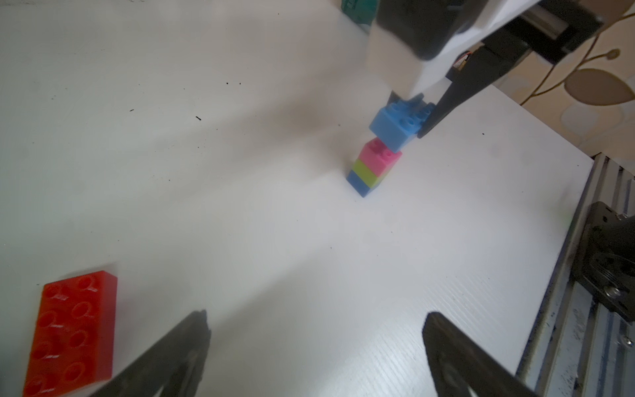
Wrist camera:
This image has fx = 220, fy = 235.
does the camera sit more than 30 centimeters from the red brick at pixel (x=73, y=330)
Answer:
No.
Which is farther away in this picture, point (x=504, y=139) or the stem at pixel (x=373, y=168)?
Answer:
point (x=504, y=139)
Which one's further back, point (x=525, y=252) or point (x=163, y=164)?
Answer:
point (x=525, y=252)
